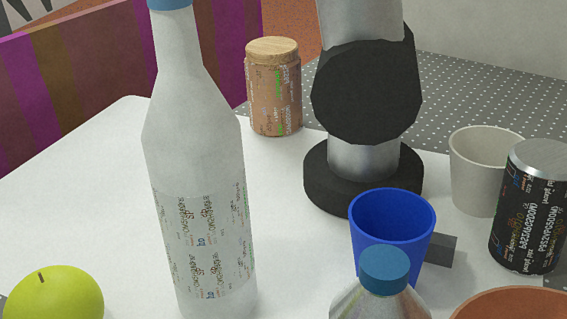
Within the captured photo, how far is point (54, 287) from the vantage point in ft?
1.41

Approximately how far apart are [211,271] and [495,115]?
1.719 feet

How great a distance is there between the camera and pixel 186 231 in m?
0.41

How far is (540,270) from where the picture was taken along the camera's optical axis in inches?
19.64

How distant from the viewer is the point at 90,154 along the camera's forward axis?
0.73 m

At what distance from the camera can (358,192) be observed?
22.59 inches

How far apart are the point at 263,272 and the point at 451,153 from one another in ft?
0.78

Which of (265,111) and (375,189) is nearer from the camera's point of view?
(375,189)

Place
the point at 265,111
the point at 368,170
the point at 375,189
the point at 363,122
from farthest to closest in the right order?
1. the point at 265,111
2. the point at 368,170
3. the point at 363,122
4. the point at 375,189

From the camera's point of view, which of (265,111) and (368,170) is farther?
(265,111)

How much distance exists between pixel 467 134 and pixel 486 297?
0.23 metres

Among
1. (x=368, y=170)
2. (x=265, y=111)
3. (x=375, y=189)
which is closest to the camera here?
(x=375, y=189)

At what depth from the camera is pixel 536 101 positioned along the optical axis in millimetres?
797

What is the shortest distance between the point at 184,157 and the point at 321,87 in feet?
0.62

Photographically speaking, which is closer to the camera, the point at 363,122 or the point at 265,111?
the point at 363,122

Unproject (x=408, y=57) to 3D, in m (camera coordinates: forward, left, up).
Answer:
(0.498, -0.120, 0.097)

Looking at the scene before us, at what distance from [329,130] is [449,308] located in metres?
0.20

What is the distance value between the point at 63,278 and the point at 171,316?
104 millimetres

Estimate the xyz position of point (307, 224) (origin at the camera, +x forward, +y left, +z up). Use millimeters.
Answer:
(587, -27, -72)

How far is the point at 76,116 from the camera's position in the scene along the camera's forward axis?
884 mm

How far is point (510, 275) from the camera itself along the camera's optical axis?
20.10 inches

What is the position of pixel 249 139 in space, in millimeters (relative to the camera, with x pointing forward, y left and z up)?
(743, 48, 29)

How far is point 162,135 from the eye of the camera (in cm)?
37.2
